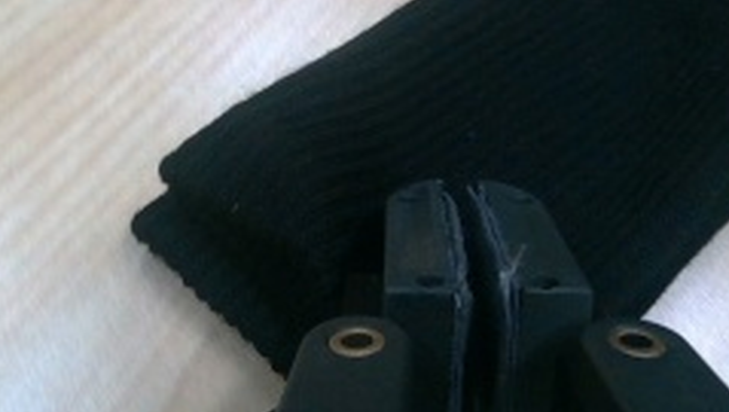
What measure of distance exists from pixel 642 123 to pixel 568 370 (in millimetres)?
68

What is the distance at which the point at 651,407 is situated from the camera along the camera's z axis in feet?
0.197

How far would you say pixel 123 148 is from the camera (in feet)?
0.423

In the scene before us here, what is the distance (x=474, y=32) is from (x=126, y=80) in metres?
0.070

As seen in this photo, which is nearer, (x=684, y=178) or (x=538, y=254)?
(x=538, y=254)

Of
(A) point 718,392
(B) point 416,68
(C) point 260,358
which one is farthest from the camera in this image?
(B) point 416,68

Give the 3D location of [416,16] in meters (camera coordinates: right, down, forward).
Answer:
(0.010, -0.037, 0.132)

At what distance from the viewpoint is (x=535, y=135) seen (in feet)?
0.395

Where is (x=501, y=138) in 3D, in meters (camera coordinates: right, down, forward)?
(0.025, -0.012, 0.119)

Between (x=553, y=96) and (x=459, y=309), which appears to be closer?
(x=459, y=309)

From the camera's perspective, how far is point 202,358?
0.110 m

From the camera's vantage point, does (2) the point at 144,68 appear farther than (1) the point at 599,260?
Yes

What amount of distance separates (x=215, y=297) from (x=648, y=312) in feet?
0.220

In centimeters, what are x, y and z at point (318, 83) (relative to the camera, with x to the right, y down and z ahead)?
(-0.8, -2.1, 11.6)

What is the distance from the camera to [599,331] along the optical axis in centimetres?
7.3

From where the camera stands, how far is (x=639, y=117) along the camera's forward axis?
0.125 meters

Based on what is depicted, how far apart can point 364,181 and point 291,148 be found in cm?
1.3

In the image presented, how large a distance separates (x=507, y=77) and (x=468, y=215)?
0.040 metres

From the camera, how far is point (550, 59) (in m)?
0.130

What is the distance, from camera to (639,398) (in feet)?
0.202

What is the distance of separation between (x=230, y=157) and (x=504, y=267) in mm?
47

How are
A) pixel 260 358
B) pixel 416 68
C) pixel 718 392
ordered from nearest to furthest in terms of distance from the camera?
pixel 718 392, pixel 260 358, pixel 416 68

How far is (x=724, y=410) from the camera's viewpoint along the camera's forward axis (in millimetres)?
59
